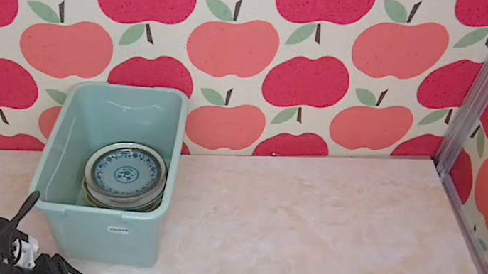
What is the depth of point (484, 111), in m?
1.121
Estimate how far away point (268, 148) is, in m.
1.258
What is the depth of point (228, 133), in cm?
122.4
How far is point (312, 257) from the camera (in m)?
1.060
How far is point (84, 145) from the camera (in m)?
1.186
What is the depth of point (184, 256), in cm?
106.2
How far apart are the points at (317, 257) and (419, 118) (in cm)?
42.8
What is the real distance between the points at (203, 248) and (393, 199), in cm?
45.1
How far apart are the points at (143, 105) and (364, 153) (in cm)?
56.2
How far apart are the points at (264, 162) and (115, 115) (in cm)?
37.0
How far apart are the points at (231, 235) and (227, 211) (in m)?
0.070
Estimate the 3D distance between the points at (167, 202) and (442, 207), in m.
0.656
